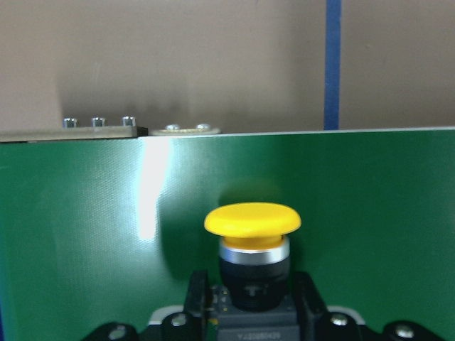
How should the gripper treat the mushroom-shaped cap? Approach it gently and avoid pressing it down by accident.
how about the yellow button at (253, 221), up or down from the gripper's centerline in the gripper cam? Up
please estimate depth for the yellow button at (253, 221) 133 mm
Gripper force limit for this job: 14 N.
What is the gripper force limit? 14 N
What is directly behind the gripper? A shiny green panel
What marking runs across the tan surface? A straight blue stripe runs along it.
